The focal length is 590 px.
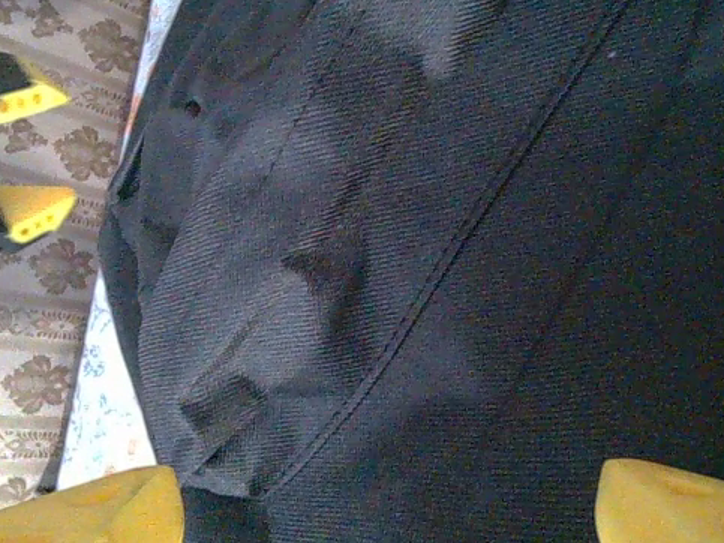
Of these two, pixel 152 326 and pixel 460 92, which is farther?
pixel 152 326

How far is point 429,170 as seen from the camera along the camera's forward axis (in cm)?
14.7

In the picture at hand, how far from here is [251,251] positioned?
15.0 centimetres

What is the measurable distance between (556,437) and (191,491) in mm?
111

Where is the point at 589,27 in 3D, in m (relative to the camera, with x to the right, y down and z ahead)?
(0.053, -0.056, 0.132)

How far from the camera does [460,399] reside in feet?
0.443

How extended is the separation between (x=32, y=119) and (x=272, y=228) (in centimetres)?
67.0

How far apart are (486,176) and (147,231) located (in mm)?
135

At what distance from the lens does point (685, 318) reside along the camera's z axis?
0.110m

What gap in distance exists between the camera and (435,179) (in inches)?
5.75

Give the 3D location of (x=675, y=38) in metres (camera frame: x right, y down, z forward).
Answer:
(0.067, -0.050, 0.122)

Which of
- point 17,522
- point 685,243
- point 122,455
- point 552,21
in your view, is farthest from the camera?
point 122,455

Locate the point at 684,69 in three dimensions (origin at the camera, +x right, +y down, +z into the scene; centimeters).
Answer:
(6.8, -4.3, 12.0)

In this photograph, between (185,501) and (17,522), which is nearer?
(17,522)

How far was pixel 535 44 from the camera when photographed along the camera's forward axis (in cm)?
13.8

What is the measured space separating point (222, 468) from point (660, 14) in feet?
0.514

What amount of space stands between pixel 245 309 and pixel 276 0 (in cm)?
13.5

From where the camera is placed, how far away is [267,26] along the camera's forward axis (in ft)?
0.727

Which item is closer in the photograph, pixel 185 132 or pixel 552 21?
pixel 552 21

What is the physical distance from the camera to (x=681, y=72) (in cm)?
12.0

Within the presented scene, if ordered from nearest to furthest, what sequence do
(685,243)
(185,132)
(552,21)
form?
(685,243)
(552,21)
(185,132)

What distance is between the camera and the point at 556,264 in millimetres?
130

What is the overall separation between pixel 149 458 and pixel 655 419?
46.6cm
